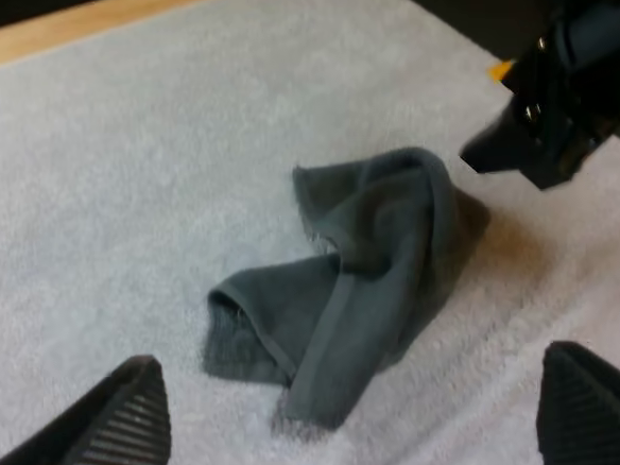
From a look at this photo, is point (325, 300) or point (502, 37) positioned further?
point (502, 37)

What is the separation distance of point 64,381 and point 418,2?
0.585 meters

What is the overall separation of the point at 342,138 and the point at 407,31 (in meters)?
0.204

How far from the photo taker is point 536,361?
46.2 centimetres

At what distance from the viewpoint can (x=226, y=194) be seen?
53.2 cm

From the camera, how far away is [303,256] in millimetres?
499

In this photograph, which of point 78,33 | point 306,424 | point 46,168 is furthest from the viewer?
point 78,33

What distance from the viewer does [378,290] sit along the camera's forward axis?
48.0 cm

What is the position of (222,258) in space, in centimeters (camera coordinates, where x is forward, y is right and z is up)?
(49.0, -6.6, -2.0)

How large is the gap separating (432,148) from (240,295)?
24.9 centimetres

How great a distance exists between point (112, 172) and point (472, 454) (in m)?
0.347

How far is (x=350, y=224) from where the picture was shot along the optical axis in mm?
515

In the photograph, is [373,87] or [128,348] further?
[373,87]

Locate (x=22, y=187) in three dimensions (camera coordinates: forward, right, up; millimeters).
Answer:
(508, -220, 35)

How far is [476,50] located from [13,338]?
0.545m

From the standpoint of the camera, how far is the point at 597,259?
533mm

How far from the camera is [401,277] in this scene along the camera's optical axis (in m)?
0.488

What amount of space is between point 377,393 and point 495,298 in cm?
12.8

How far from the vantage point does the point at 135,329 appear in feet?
1.450

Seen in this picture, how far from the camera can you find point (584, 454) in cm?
8.9

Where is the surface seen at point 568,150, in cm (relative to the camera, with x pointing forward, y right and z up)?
(34.6, 13.9, 4.4)

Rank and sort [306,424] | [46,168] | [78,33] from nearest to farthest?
[306,424], [46,168], [78,33]

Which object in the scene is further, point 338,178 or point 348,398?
point 338,178
